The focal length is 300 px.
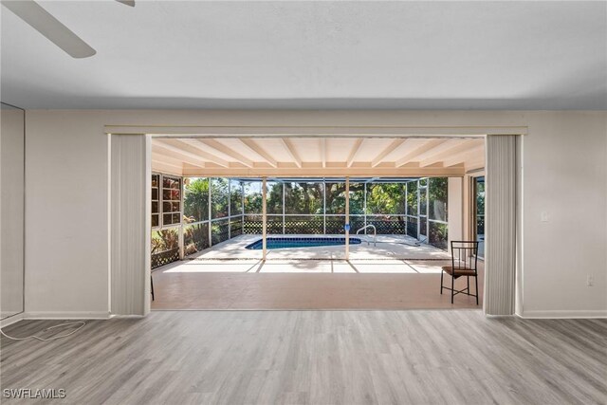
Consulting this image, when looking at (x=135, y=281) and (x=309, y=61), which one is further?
(x=135, y=281)

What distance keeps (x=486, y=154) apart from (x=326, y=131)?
1.98m

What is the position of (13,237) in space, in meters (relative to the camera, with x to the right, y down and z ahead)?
(-3.38, 0.41, 3.48)

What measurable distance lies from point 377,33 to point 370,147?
132 inches

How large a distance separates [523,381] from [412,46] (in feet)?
8.74

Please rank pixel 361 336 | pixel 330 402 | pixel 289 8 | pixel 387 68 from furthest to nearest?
pixel 361 336
pixel 387 68
pixel 330 402
pixel 289 8

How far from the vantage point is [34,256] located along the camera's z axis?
356cm

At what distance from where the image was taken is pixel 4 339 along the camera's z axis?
3.04 m

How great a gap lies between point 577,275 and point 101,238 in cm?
573

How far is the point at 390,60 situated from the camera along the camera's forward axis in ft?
7.61

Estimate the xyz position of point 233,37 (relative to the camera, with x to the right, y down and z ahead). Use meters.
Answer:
(-0.47, -1.11, 2.01)

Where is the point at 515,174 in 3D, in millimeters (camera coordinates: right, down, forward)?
(2580, -346, 3633)

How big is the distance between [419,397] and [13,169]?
477 centimetres

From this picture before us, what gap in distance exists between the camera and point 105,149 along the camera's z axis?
361 cm

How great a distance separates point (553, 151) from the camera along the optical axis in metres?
3.59

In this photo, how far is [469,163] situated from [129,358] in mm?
7185

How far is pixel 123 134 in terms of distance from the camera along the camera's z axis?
3631 millimetres

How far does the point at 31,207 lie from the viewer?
357cm

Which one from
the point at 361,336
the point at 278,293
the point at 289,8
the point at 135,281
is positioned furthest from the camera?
the point at 278,293

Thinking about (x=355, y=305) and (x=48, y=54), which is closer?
(x=48, y=54)

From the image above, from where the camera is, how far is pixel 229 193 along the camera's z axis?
10750mm

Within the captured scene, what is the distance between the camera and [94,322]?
3486mm

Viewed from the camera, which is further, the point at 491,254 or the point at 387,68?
the point at 491,254
